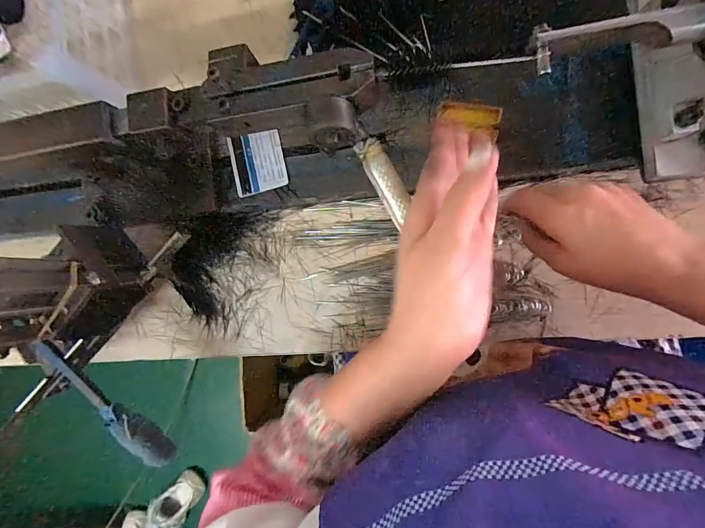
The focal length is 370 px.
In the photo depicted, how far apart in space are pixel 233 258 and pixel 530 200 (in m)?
0.305

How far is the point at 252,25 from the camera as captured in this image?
411 mm

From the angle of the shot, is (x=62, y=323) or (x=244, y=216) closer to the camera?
(x=62, y=323)

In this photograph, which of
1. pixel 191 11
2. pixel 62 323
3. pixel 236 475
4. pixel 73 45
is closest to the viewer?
pixel 236 475

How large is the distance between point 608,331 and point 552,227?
15.5 cm

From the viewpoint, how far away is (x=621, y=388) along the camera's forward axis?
0.697ft

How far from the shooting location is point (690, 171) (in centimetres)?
26.9

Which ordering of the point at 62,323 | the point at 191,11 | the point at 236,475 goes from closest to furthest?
1. the point at 236,475
2. the point at 62,323
3. the point at 191,11

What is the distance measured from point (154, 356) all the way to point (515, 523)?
0.413 meters

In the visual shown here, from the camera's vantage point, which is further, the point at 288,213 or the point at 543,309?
the point at 288,213

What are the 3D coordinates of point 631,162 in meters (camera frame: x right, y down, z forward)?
(0.234, -0.085, 0.313)

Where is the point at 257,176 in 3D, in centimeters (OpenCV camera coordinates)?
(-9.4, -8.7, 36.9)

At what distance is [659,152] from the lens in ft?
0.896

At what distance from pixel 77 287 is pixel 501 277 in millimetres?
372

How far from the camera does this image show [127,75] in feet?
1.376

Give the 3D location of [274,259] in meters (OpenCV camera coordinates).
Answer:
(-0.086, -0.005, 0.413)

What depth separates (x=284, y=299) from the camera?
1.349ft

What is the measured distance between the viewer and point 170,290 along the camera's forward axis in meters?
0.434

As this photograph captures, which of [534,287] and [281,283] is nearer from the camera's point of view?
[534,287]

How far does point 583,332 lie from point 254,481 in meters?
0.317

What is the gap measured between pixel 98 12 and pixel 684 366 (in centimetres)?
60.8

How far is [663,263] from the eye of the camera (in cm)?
24.3

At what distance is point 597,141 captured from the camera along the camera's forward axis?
32.3 cm
